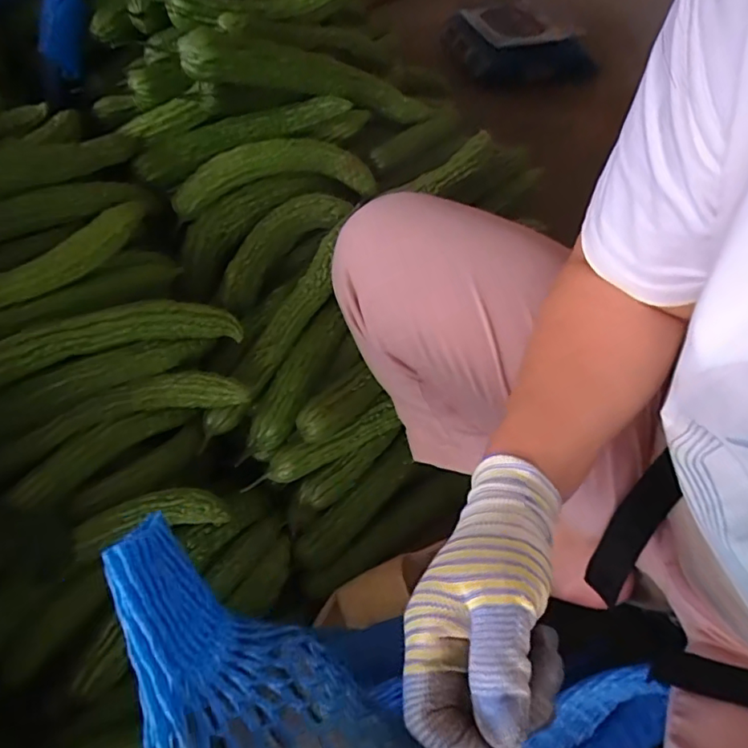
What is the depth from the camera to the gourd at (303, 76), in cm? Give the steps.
Opposite edges: (178, 49), (426, 104)
Real size across the line of sight ≈ 30.4 cm
Size in pixels = √((426 − 178)² + (104 − 49)²) = 254 px
Focal length ≈ 550 px
Depth = focal length × real size ÷ size in pixels = 550 × 30.4 ÷ 254 = 65.8 cm
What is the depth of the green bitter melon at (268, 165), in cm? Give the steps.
Opposite edges: (172, 197), (368, 169)
Real size across the line of sight ≈ 24.2 cm
Size in pixels = √((368 − 172)² + (197 − 169)²) = 198 px
Depth = focal length × real size ÷ size in pixels = 550 × 24.2 ÷ 198 = 67.2 cm
